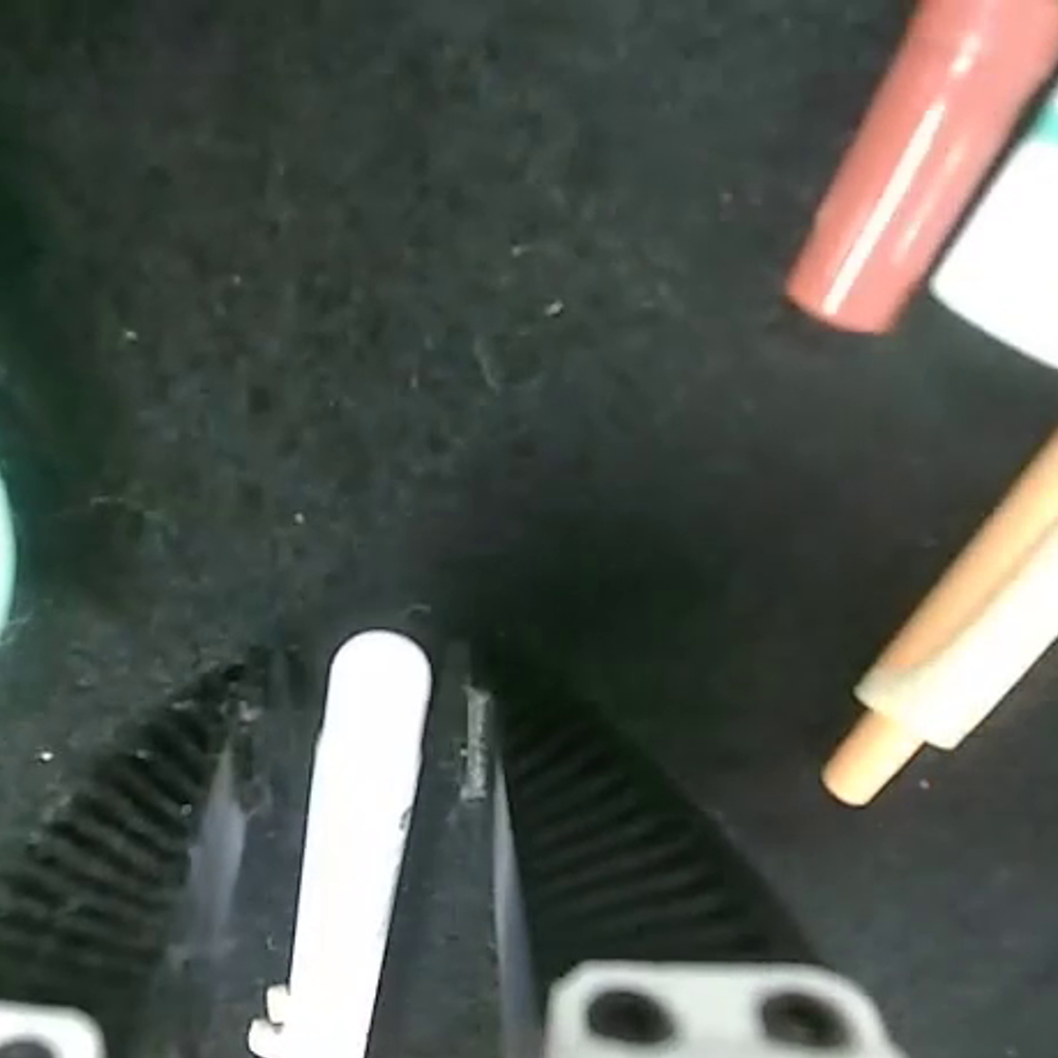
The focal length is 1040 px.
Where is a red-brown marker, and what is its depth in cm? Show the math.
Pixel: (918, 174)
Endpoints: (865, 114), (981, 180)
Size in the image = sqrt((981 - 865)^2 + (180 - 114)^2) = 133 px
Real size ≈ 1.0 cm
Depth = focal length * real size / size in the image = 1040 * 1.0 / 133 = 7.8 cm
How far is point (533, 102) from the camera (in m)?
0.09
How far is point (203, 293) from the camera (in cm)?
10.0
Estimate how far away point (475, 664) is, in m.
0.12
